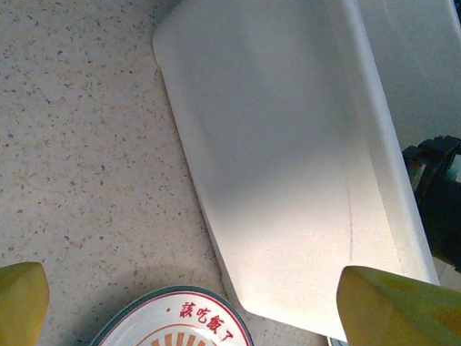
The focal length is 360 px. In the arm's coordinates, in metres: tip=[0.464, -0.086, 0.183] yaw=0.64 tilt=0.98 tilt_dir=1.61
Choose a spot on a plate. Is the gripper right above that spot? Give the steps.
Plate: at (179, 330)
Where the gripper would land: (17, 266)
Gap right in the image: about 0.124 m
Gap up in the image: about -0.048 m
Image right, in the arm's axes = (cos(yaw), sin(yaw)) = (cos(0.64), sin(0.64)) = (0.802, 0.597)
Image up, in the arm's axes = (-sin(yaw), cos(yaw)) = (-0.597, 0.802)
Move = gap right * image right + gap up * image up = 0.124 * (0.802, 0.597) + (-0.048) * (-0.597, 0.802) = (0.128, 0.036) m
New position = tip + move = (0.464, -0.086) + (0.128, 0.036) = (0.592, -0.050) m
Length of the move = sqrt(0.128^2 + 0.036^2) = 0.133 m
Lined up (within 0.02 m)? 0.133 >= 0.02, so no
